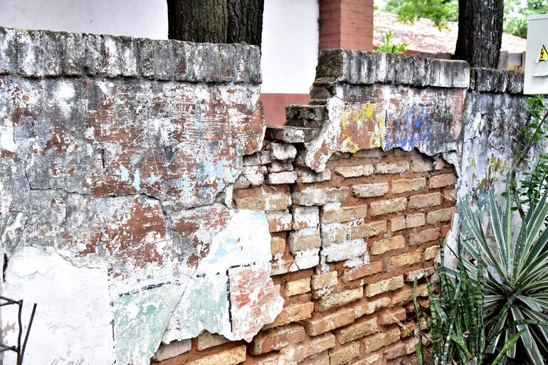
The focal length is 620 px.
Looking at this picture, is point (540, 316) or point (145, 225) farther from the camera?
point (540, 316)

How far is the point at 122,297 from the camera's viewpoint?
2.60 meters

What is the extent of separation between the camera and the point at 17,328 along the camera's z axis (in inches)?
93.0

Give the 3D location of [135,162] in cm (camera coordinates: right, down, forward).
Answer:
(-58, -8, 260)

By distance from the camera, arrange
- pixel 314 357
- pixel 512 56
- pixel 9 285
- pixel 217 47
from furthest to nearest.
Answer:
pixel 512 56
pixel 314 357
pixel 217 47
pixel 9 285

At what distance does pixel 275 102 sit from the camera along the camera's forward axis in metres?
6.96

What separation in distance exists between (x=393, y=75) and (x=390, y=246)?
1017 millimetres

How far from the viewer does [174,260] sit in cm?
275

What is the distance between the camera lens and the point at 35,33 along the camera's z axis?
2.33 m

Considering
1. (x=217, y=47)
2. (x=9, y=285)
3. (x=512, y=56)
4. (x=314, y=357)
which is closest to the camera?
(x=9, y=285)

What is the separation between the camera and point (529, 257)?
374cm

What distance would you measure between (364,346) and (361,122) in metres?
1.33

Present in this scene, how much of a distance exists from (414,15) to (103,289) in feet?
25.9

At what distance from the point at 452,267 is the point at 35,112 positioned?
291cm

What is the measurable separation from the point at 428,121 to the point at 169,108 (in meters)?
1.83

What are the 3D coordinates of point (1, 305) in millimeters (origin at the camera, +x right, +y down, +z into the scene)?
(-964, 435, 2191)

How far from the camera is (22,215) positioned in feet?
7.66

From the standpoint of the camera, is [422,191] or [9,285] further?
[422,191]

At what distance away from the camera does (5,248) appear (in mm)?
2303

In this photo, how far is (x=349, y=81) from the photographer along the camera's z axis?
3.33 m

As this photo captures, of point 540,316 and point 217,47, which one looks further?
point 540,316

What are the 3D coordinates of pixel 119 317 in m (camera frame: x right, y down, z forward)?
(-0.65, 0.57, 2.60)

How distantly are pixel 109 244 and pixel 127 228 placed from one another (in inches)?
3.8
